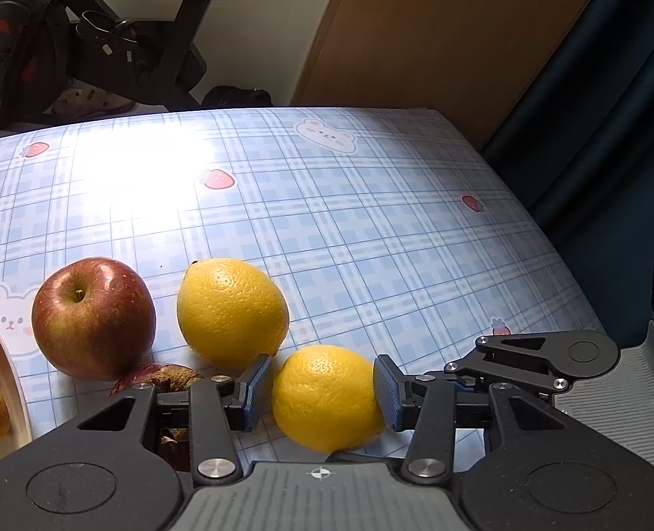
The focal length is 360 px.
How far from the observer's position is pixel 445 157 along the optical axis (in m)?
0.389

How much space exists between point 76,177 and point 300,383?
21.1 centimetres

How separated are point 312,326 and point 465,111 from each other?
0.446 meters

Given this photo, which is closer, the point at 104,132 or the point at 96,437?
the point at 96,437

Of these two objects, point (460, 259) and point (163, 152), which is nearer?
point (163, 152)

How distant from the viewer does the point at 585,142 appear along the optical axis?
391 millimetres

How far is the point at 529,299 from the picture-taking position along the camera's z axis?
28.4cm

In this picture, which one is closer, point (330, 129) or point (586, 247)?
point (330, 129)

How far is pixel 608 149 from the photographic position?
35.4 cm

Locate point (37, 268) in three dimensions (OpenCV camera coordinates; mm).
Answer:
(-170, 1, 159)

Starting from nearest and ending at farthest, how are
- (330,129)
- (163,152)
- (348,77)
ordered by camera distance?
(163,152) < (330,129) < (348,77)

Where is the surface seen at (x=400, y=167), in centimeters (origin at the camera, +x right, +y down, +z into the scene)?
(7.2, -9.7, 34.0)

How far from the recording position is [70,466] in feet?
0.161

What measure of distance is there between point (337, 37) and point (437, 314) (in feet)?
1.249

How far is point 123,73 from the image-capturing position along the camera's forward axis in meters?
0.681

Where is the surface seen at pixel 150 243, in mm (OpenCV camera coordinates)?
(-107, -14, 198)

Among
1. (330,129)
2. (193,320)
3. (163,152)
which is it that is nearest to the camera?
(193,320)

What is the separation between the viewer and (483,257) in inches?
11.70

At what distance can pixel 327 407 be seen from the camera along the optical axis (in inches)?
5.11

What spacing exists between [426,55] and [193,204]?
15.07 inches

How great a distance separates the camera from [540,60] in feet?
1.274

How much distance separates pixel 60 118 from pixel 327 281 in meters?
1.082
